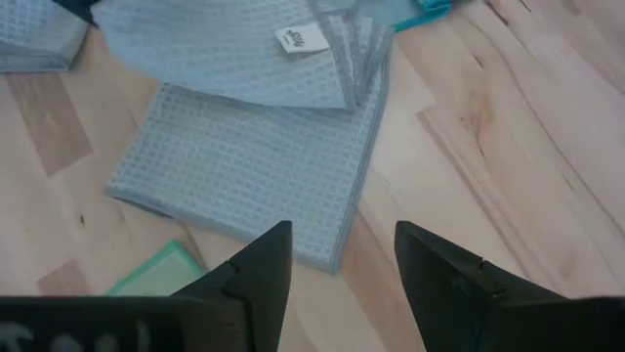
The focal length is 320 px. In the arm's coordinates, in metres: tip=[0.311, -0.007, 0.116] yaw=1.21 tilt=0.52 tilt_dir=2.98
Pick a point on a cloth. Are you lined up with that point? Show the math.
Cloth: pixel (42, 30)
Where the gripper would land: (347, 228)
Offset right in the picture ≈ -0.265 m
Offset up in the picture ≈ 0.170 m
Picture right, in the arm's axes = (cos(yaw), sin(yaw)) = (cos(1.21), sin(1.21)) = (0.353, 0.936)
Picture up, in the arm's axes = (-sin(yaw), cos(yaw)) = (-0.936, 0.353)
Move = offset right * picture right + offset up * picture up = -0.265 * (0.353, 0.936) + 0.170 * (-0.936, 0.353) = (-0.253, -0.188) m
New position = tip + move = (0.311, -0.007) + (-0.253, -0.188) = (0.058, -0.195) m
Length of the move = sqrt((-0.253)^2 + (-0.188)^2) = 0.315 m
Lined up (within 0.02 m)? 0.315 >= 0.02, so no
